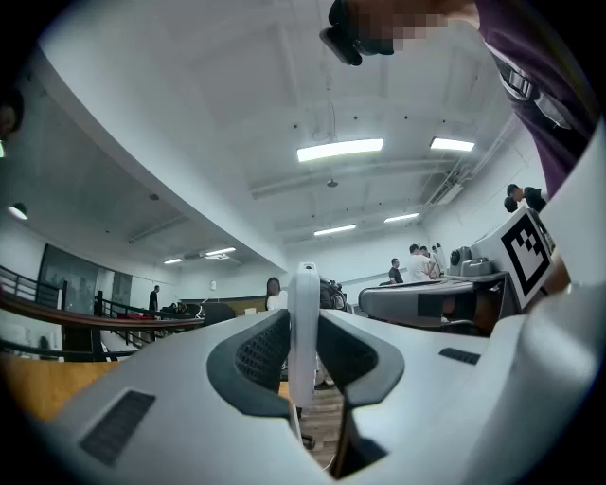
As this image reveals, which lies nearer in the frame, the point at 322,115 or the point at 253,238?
the point at 322,115

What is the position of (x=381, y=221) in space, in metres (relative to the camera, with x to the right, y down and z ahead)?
(3.048, -0.735, 5.145)

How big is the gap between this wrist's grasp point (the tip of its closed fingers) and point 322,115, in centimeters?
301.8

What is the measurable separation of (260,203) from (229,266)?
354.6 centimetres

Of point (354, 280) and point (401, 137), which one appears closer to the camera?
point (401, 137)

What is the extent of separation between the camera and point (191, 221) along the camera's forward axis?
356.0cm

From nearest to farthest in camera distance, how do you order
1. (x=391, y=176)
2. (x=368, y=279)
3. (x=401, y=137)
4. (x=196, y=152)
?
(x=196, y=152), (x=401, y=137), (x=391, y=176), (x=368, y=279)

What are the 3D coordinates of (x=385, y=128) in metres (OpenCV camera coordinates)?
(1.718, -2.316, 2.269)

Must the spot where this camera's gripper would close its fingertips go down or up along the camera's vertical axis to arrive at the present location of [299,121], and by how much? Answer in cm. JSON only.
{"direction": "up", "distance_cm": 218.8}

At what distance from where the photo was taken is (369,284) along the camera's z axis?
494.8 centimetres

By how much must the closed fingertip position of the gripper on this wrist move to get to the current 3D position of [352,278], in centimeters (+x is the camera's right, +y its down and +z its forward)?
(185.9, 137.1, 498.8)

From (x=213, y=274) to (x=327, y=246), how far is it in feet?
16.374

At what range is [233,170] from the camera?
254.2 centimetres

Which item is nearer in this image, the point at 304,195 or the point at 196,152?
the point at 196,152

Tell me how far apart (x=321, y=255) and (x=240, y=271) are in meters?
3.421

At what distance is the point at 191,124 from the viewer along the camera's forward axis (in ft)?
4.489

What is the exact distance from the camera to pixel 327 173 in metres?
3.126

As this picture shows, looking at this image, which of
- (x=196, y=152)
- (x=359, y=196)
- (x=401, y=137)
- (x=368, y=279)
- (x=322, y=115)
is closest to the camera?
(x=196, y=152)

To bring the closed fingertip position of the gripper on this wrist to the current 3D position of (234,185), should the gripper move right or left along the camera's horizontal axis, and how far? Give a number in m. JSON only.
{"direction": "left", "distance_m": 1.352}

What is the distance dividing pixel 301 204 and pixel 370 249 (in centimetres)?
336.5

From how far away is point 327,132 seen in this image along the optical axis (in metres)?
2.370

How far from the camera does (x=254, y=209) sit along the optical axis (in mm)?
3349

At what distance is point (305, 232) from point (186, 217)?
385.3cm

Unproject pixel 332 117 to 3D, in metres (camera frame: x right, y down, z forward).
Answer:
(0.549, -2.236, 2.122)

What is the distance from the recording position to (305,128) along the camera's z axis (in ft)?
7.469

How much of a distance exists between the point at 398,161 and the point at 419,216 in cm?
346.5

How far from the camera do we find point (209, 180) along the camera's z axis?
6.025ft
